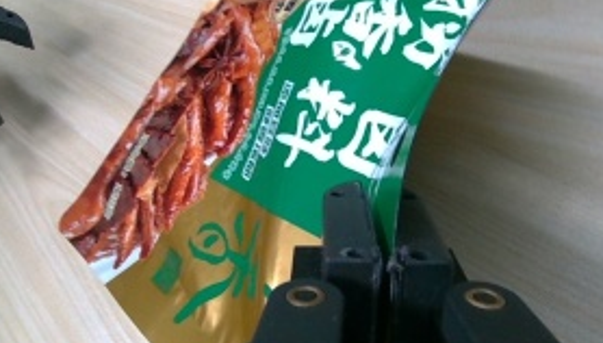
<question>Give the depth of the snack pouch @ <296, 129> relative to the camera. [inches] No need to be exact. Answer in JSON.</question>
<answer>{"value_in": 6}</answer>
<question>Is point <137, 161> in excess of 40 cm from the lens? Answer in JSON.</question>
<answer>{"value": false}</answer>
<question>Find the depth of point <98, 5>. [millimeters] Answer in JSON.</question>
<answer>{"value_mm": 331}</answer>
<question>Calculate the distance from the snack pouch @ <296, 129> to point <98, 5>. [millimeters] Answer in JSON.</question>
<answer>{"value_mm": 241}</answer>
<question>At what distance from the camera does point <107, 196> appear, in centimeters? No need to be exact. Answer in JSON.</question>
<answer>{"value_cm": 22}</answer>
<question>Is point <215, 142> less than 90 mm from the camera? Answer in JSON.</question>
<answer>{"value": false}</answer>
